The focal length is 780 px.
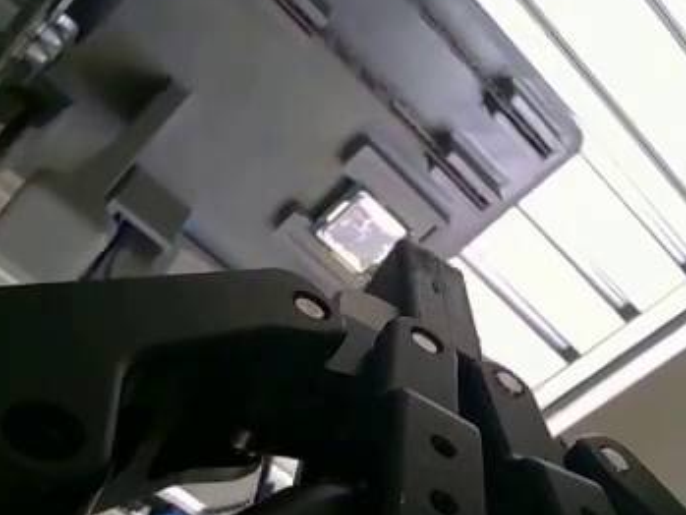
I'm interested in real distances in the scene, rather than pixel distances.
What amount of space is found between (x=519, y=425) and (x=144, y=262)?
262 millimetres

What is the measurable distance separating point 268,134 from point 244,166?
0.77 inches

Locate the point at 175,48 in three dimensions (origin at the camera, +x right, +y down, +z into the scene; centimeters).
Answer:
(-7.2, -9.0, 34.6)

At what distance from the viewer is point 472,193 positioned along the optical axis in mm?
367

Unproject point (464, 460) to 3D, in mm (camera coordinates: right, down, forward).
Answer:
(14, 24, 89)

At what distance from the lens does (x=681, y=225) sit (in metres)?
0.380

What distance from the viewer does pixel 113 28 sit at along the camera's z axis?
0.345 m

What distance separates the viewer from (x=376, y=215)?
36.5 cm

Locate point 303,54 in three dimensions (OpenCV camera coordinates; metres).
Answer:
(-0.017, -0.087, 0.344)

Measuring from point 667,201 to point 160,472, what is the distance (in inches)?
13.26

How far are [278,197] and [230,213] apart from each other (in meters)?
0.025

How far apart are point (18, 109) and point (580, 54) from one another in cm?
24.2

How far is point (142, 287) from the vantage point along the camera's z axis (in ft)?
0.323

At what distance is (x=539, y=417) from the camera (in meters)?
0.118

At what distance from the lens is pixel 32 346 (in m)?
0.081

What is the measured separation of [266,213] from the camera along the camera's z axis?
380 millimetres

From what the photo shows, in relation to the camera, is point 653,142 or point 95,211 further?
point 653,142

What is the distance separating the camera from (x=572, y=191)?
0.375m

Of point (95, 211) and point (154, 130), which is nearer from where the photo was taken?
point (95, 211)

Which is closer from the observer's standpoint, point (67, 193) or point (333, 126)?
point (67, 193)

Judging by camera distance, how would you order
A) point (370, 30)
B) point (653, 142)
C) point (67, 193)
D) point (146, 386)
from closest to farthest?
point (146, 386), point (67, 193), point (370, 30), point (653, 142)

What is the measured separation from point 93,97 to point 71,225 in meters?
0.140

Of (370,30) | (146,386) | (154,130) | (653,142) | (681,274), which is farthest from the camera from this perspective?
(681,274)
